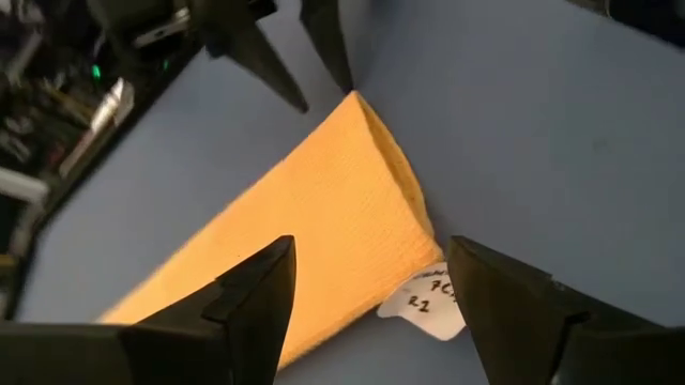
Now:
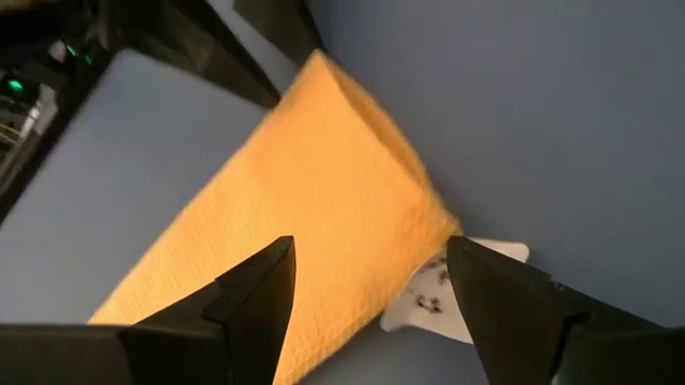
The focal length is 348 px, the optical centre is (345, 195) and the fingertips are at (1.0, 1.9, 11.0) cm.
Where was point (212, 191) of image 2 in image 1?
[248, 198]
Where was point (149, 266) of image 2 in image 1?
[177, 264]
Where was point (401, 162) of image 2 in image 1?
[403, 186]
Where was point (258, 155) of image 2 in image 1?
[292, 170]
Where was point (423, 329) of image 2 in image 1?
[412, 324]
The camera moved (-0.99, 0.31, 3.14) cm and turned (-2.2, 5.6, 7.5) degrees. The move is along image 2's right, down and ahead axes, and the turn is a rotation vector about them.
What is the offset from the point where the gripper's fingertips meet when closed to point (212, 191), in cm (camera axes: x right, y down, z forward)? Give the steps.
In image 1: (248, 198)
Lens distortion: small
With the camera's turn undone = (248, 198) rotated by (2.2, -5.6, -7.5) degrees = (211, 200)
Shift in y = 200 - 191 = 9 px, too small to triangulate
Depth by eye ~ 20.4 cm
Right of the camera = (x - centre x) * depth / focal length = (212 - 345) * 20.4 / 348 = -7.8 cm
Down from the camera = (y - centre y) * depth / focal length = (191 - 195) * 20.4 / 348 = -0.2 cm
From the fingertips = (right, down, depth) - fingertips = (-7.8, -0.2, 20.4) - (1.0, 1.9, 11.0) = (-8.8, -2.1, 9.4) cm
If I closed now, would that point be between the fingertips? no
